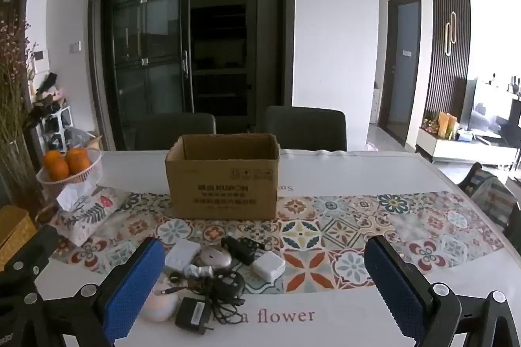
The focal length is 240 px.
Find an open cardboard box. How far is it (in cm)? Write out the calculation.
Position in the image: (222, 179)
Edges: (166, 174), (278, 177)
Apparent size = sqrt((278 - 166)^2 + (177 - 174)^2) = 112 px
True size: about 23.0 cm
Depth = focal length * true size / apparent size = 240 * 23.0 / 112 = 49.3 cm
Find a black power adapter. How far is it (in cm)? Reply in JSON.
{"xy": [192, 314], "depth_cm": 29.7}
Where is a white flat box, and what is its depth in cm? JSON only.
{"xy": [182, 252], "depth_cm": 42.6}
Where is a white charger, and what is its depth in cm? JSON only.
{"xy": [268, 265], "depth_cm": 39.0}
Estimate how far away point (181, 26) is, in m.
1.454
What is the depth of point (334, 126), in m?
1.024
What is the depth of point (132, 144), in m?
1.912
